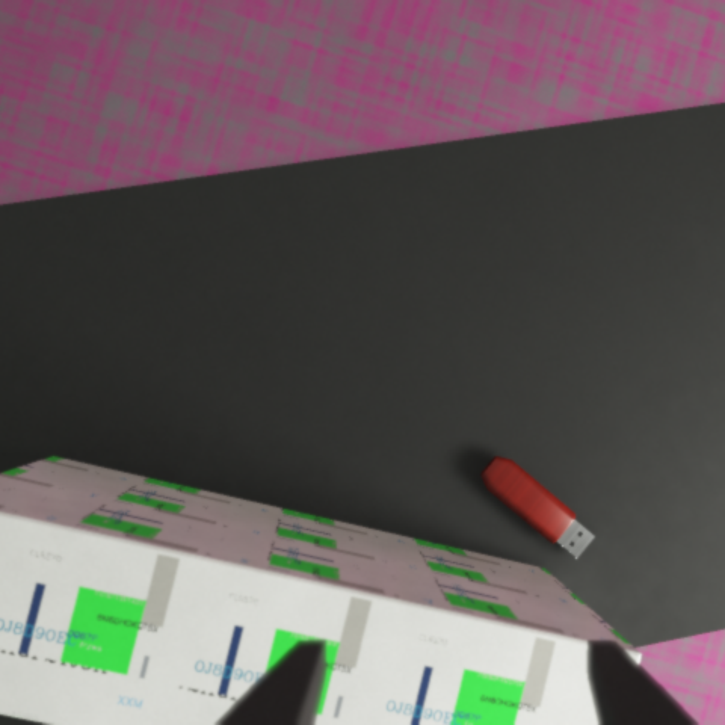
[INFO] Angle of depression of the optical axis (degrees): 88 deg
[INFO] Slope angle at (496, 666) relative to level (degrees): 0 deg
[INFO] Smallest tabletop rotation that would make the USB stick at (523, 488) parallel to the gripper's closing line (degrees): 40 deg
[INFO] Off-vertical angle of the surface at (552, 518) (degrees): 90 deg
